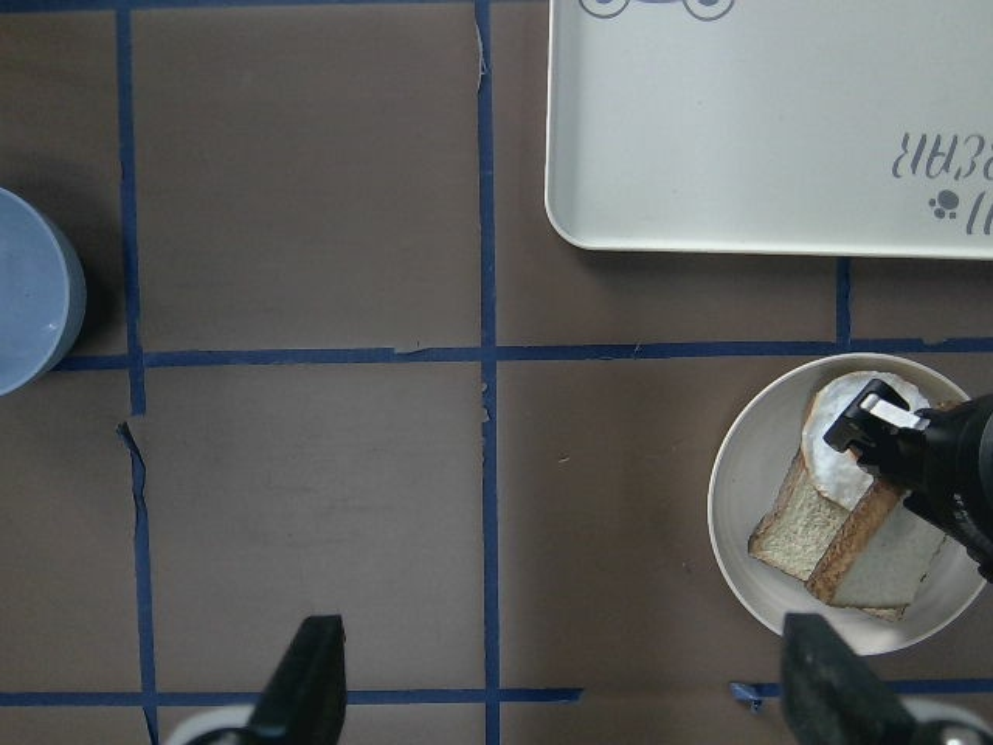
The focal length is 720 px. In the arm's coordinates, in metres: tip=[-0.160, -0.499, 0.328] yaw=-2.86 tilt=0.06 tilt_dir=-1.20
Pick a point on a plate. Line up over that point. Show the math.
Plate: pixel (761, 446)
Spot straight below the gripper: (522, 435)
Gap right in the picture ≈ 0.162 m
Gap up in the picture ≈ -0.008 m
Picture right, in the arm's axes = (cos(yaw), sin(yaw)) = (cos(-2.86), sin(-2.86)) = (-0.961, -0.278)
Picture up, in the arm's axes = (-sin(yaw), cos(yaw)) = (0.278, -0.961)
Move = gap right * picture right + gap up * picture up = 0.162 * (-0.961, -0.278) + (-0.008) * (0.278, -0.961) = (-0.158, -0.037) m
Target = tip + move = (-0.160, -0.499) + (-0.158, -0.037) = (-0.318, -0.536) m
Length of the move = sqrt((-0.158)^2 + (-0.037)^2) = 0.162 m
Lined up already (within 0.02 m)? 0.162 >= 0.02, so no
